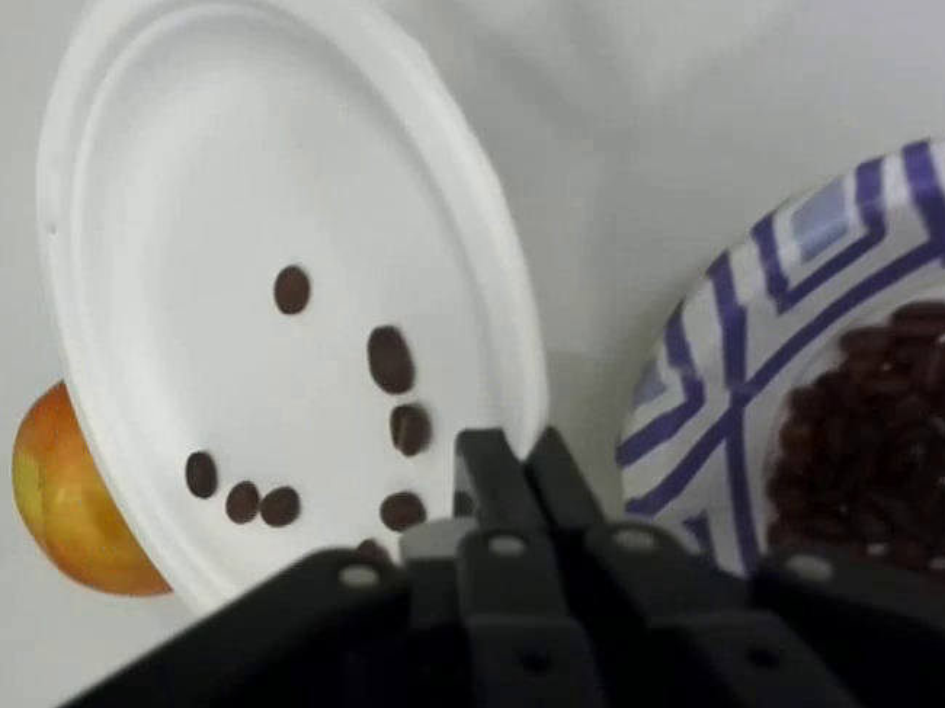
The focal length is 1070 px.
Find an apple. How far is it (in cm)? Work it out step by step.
Pixel: (80, 505)
Opposite edges: (25, 416), (117, 595)
Apparent size = √((117 - 25)² + (595 - 416)²) = 201 px
Physical size ≈ 6.3 cm
Distance = focal length × physical size / apparent size = 1070 × 6.3 / 201 = 33.5 cm
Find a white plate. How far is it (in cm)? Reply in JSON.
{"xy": [256, 183], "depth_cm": 20.6}
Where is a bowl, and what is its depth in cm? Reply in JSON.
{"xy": [816, 243], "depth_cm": 22.5}
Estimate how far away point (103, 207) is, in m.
0.22
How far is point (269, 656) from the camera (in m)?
0.11
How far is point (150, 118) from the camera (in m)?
0.21
